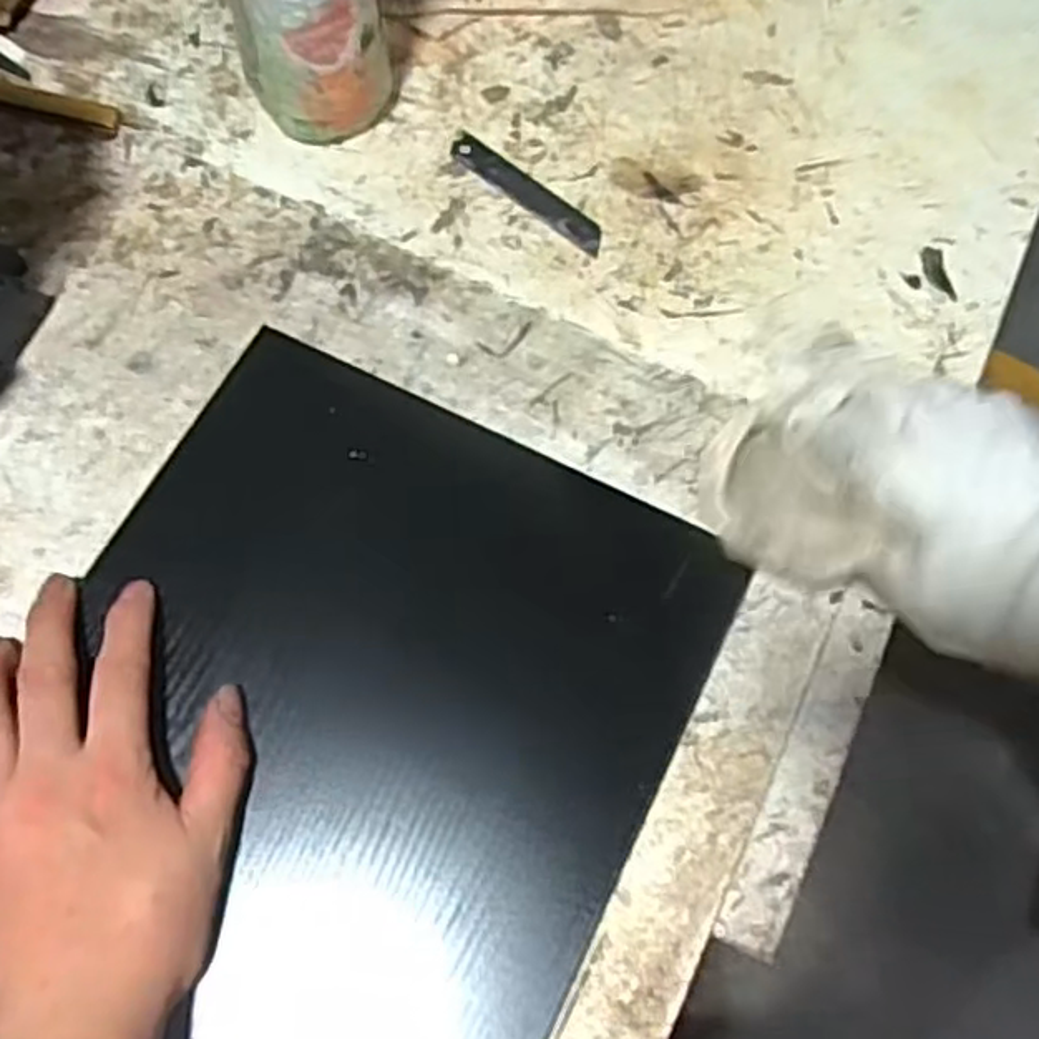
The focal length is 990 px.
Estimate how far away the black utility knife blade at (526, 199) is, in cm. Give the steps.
Edges: (452, 140), (600, 244)
Actual span ≈ 9.1 cm
Apparent span = √((600 − 452)² + (244 − 140)²) = 181 px
Depth = focal length × actual span ÷ apparent span = 990 × 9.1 ÷ 181 = 49.8 cm
